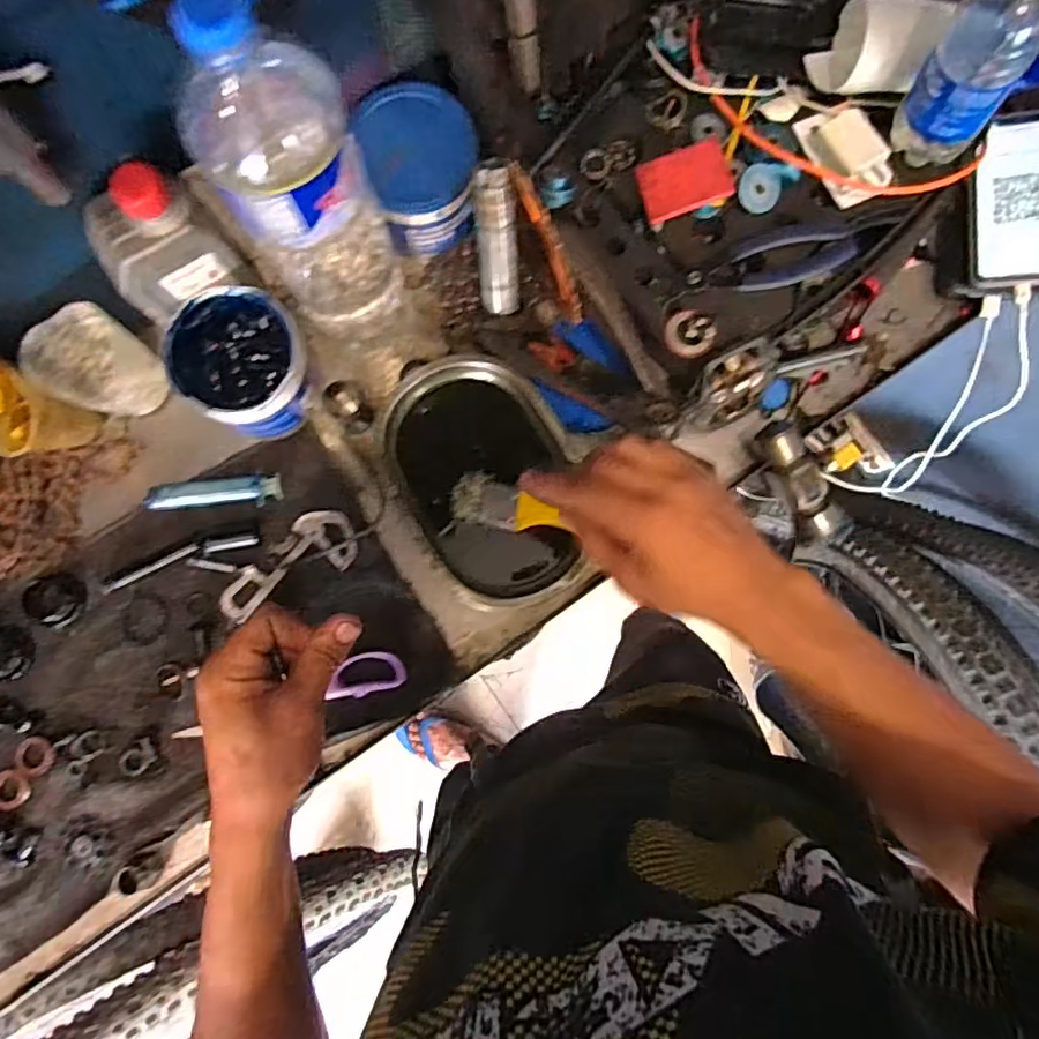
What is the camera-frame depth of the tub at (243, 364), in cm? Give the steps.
Edges: (248, 286), (249, 437)
Real size across the view: about 12.5 cm
Size in the image = sqrt((249 - 248)^2 + (437 - 286)^2) = 151 px
Focal length: about 660 px
Distance from the camera = focal length * real size / size in the image = 660 * 12.5 / 151 = 54.6 cm
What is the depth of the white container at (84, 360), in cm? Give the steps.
Edges: (39, 323), (153, 413)
Real size across the view: about 12.0 cm
Size in the image = sqrt((153 - 39)^2 + (413 - 323)^2) = 145 px
Distance from the camera = focal length * real size / size in the image = 660 * 12.0 / 145 = 54.6 cm
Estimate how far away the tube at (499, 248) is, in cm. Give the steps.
Edges: (492, 162), (500, 316)
Real size across the view: about 12.3 cm
Size in the image = sqrt((500 - 492)^2 + (316 - 162)^2) = 154 px
Distance from the camera = focal length * real size / size in the image = 660 * 12.3 / 154 = 52.7 cm
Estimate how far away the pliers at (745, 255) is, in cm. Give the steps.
Edges: (675, 294), (860, 252)
Real size across the view: about 15.7 cm
Size in the image = sqrt((860 - 675)^2 + (294 - 252)^2) = 190 px
Distance from the camera = focal length * real size / size in the image = 660 * 15.7 / 190 = 54.5 cm
